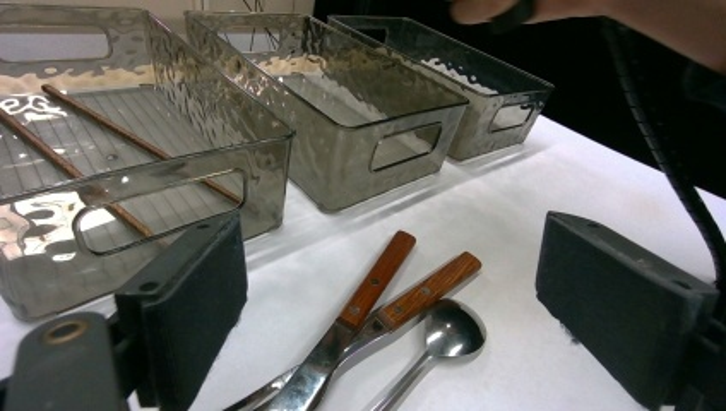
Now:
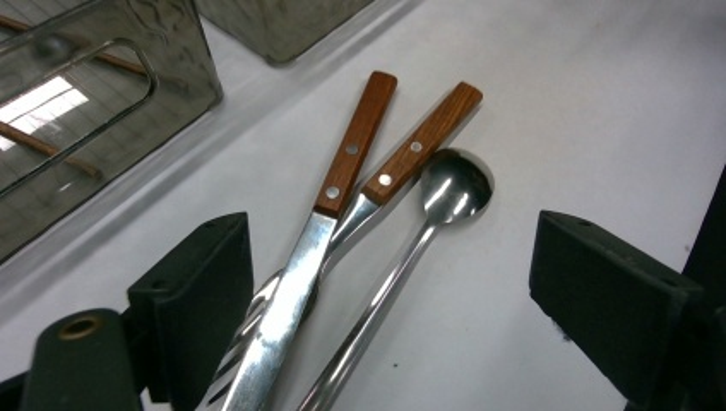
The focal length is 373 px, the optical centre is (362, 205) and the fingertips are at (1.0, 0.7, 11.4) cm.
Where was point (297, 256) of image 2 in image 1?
[315, 354]
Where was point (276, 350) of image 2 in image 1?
out of view
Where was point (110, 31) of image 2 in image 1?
[234, 164]
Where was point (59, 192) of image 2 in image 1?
[141, 263]
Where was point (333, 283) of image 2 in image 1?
[339, 388]
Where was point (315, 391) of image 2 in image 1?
out of view
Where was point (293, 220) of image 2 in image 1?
[317, 327]
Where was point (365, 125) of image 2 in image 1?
[387, 267]
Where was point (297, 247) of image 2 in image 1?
[316, 347]
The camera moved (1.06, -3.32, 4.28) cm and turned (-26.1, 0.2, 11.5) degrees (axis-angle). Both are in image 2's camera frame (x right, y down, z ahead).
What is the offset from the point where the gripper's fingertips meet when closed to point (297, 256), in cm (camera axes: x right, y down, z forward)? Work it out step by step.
Match in image 1: (315, 354)
Lens distortion: small
Without the rotation = (315, 354) rotated by (26.1, -0.2, -11.5) degrees = (329, 184)
Disparity in y = 184 - 256 = -72 px
Pixels from centre = 184 - 205 = -21 px
Depth = (focal length × move down - pixels from centre × move ahead) / disparity = (373 × (-3.32) - (-21) × 4.28) / (-72) = (-1238.36 - (-89.88)) / (-72) = -1148.48 / (-72) = 16.0 cm
Right of the camera = (x - centre x) × depth / focal length = (297 - 362) × 16.0 / 373 = -2.8 cm
Down from the camera = (y - centre y) × depth / focal length = (256 - 205) × 16.0 / 373 = 2.2 cm
From the fingertips = (right, down, depth) - fingertips = (-2.8, 2.2, 16.0) - (1.0, 0.7, 11.4) = (-3.8, 1.5, 4.6) cm
Between the fingers? no
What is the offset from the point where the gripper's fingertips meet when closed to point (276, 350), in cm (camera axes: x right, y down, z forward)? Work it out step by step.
Match in image 1: out of view, so can't triangulate
Estimated depth ≈ 14.6 cm
Right of the camera = (x - centre x) × depth / focal length = (276 - 362) × 14.6 / 373 = -3.4 cm
Down from the camera = (y - centre y) × depth / focal length = (350 - 205) × 14.6 / 373 = 5.7 cm
From the fingertips = (right, down, depth) - fingertips = (-3.4, 5.7, 14.6) - (1.0, 0.7, 11.4) = (-4.4, 5.0, 3.2) cm
Between the fingers? no
